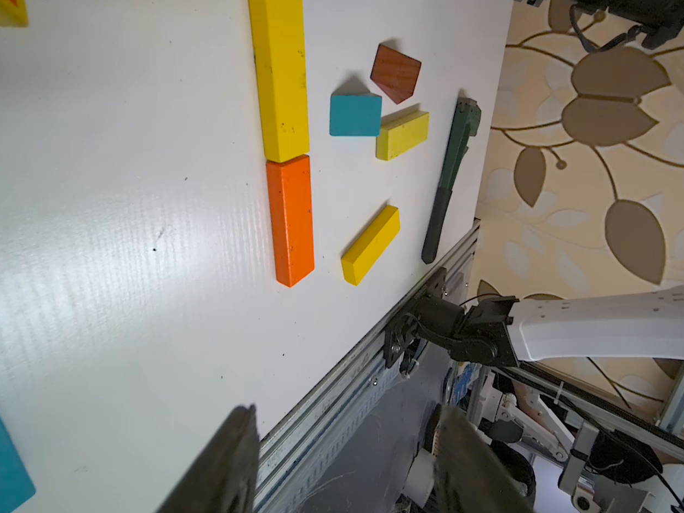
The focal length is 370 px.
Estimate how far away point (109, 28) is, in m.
0.15
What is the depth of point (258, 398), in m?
0.30
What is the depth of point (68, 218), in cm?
15.6
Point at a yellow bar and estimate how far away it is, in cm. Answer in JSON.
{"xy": [278, 21], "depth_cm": 20.5}
